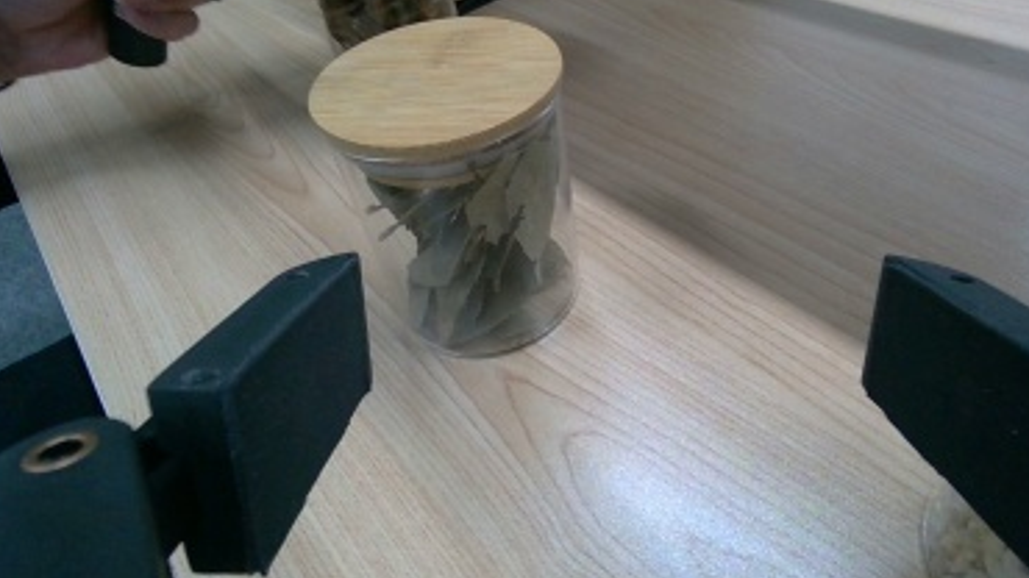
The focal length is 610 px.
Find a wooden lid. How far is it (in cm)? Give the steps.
Pixel: (449, 81)
Opposite edges: (324, 127), (556, 49)
Apparent size = √((556 - 324)² + (127 - 49)²) = 245 px
Real size ≈ 6.3 cm
Depth = focal length · real size / apparent size = 610 · 6.3 / 245 = 15.7 cm
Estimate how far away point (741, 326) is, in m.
0.196
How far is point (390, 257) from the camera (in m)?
0.176
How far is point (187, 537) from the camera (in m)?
0.064
